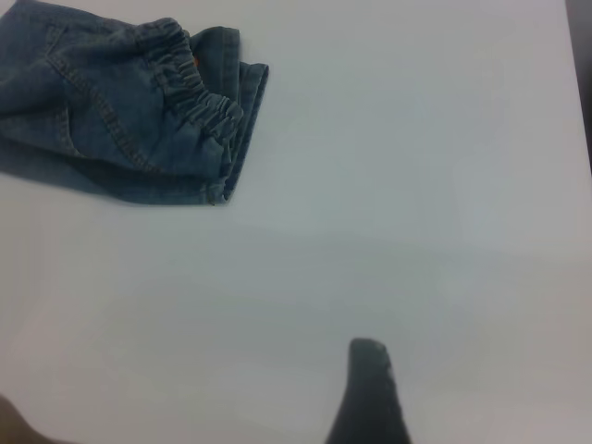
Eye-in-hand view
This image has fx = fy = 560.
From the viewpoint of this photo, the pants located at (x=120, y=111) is 48 cm away.
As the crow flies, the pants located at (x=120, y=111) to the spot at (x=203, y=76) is 12 cm.
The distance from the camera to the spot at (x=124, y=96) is 48 cm.
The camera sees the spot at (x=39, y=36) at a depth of 60 cm.
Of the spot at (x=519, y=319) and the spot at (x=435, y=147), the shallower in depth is the spot at (x=519, y=319).
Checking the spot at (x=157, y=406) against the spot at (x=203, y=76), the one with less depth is the spot at (x=157, y=406).
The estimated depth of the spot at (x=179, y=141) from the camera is 49 cm.
